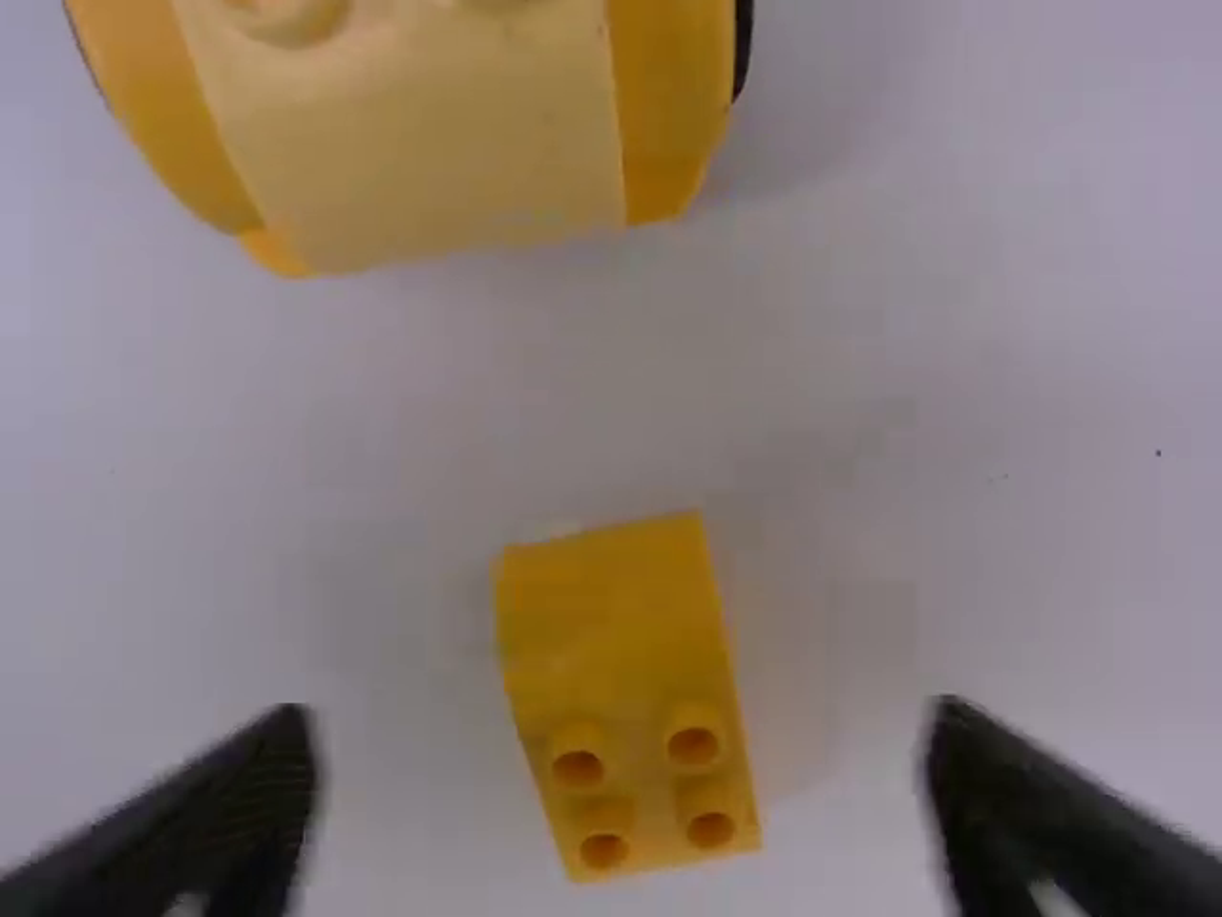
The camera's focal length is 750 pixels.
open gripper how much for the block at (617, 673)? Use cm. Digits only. 2.9
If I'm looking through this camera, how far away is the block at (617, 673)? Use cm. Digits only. 9.7
